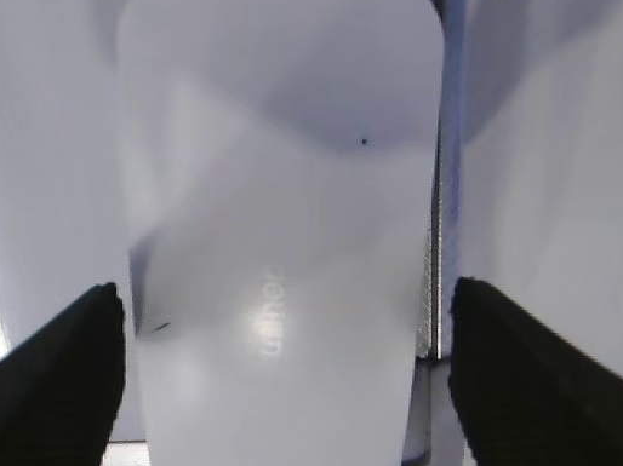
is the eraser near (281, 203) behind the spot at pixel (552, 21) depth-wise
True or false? false
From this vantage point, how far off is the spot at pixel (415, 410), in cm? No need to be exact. 17 centimetres.
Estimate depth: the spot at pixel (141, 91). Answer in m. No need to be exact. The camera is 0.11 metres from the spot at pixel (141, 91).
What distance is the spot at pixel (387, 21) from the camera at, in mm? 107 millimetres or so.
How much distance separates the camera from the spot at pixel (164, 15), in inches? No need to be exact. Estimated at 4 inches.
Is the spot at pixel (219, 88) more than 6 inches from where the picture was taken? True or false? false
